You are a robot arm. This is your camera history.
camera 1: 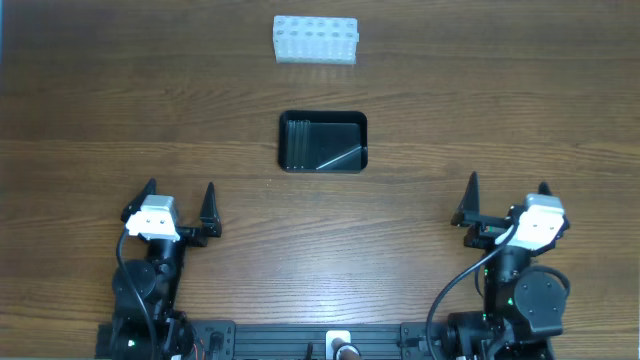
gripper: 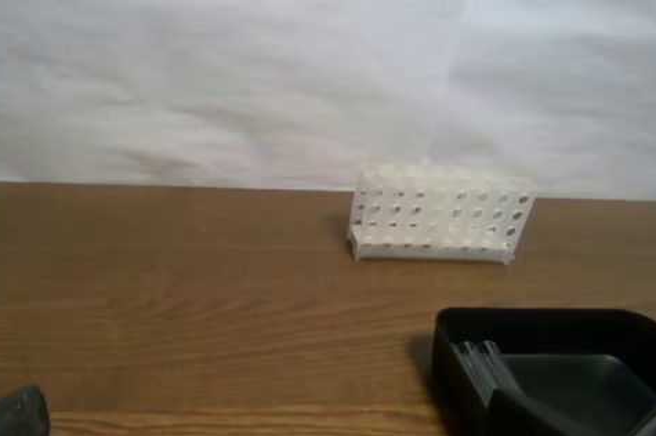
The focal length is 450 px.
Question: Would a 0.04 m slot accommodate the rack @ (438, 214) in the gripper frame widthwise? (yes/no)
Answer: no

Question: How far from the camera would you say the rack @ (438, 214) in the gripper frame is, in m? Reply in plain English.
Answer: The rack @ (438, 214) in the gripper frame appears at a camera distance of 0.469 m.

